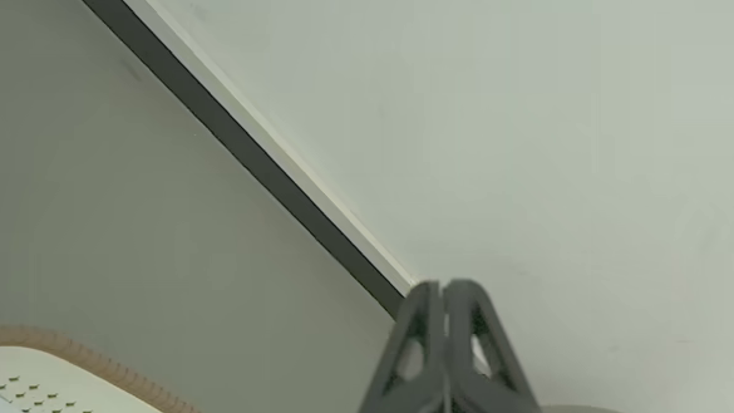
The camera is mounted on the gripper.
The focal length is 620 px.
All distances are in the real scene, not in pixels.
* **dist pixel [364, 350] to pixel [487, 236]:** 232 mm
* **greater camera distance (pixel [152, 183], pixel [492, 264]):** pixel [492, 264]
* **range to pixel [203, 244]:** 707 mm
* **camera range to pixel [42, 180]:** 589 mm
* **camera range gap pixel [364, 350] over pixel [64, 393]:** 433 mm
